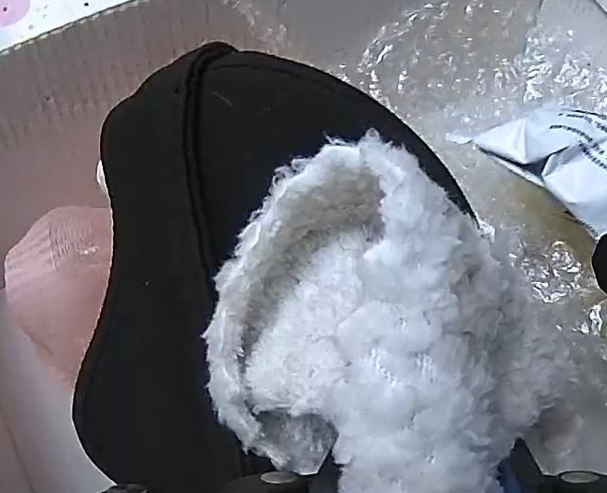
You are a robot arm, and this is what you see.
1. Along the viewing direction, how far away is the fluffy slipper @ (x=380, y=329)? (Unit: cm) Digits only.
11.6
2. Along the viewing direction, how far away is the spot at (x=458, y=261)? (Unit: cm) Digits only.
11.8
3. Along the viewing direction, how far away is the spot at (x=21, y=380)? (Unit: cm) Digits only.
25.2
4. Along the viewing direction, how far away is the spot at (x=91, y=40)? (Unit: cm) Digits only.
20.8
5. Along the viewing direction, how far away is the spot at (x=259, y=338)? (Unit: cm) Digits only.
13.5
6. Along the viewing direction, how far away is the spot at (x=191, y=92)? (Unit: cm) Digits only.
16.2
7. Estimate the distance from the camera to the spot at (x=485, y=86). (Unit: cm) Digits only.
32.5
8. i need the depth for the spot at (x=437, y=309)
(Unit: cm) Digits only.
11.5
